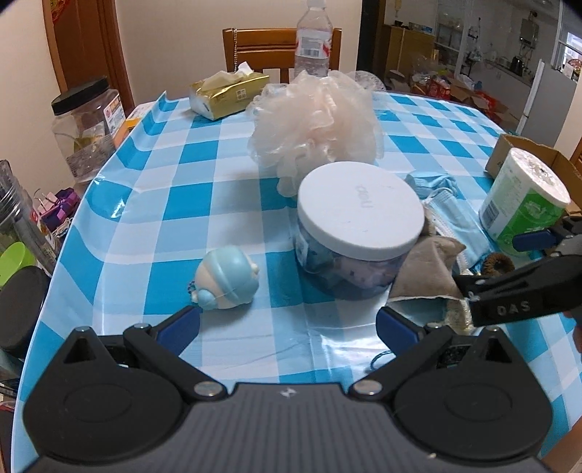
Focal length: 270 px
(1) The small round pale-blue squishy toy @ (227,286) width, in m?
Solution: Around 0.048 metres, I'd say.
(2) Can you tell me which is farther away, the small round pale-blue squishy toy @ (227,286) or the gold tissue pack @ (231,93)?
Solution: My answer is the gold tissue pack.
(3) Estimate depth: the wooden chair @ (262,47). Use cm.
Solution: That's 70.5 centimetres.
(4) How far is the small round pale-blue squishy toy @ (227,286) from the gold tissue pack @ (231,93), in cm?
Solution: Roughly 37.4 centimetres in a straight line.
